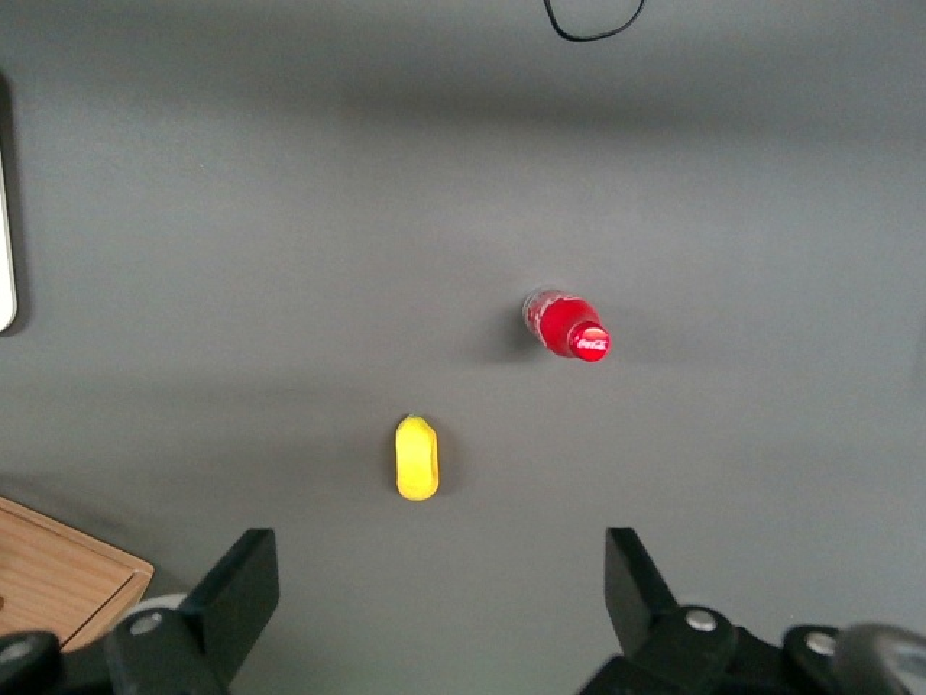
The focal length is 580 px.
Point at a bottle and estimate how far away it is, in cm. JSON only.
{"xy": [567, 326], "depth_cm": 46.1}
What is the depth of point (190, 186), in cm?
56.0
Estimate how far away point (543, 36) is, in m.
0.55
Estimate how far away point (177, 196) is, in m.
0.56
